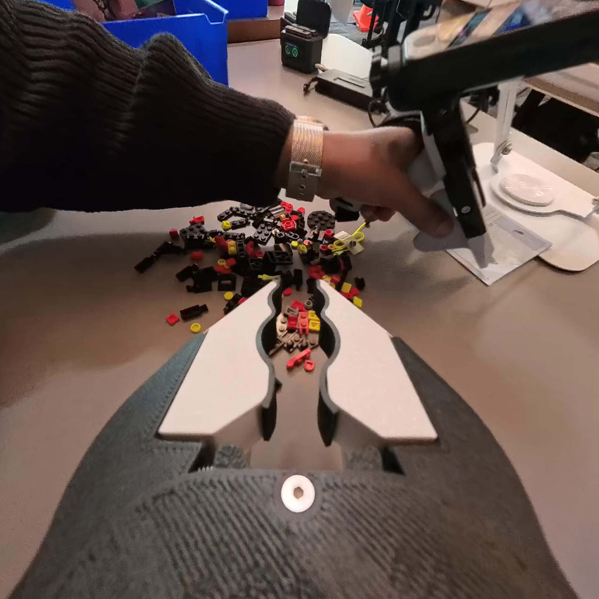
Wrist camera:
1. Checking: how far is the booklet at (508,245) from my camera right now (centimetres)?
29.8 cm
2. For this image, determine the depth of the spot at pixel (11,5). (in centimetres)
16.7 cm
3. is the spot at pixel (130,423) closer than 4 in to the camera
yes
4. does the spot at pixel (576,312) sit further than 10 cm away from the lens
yes
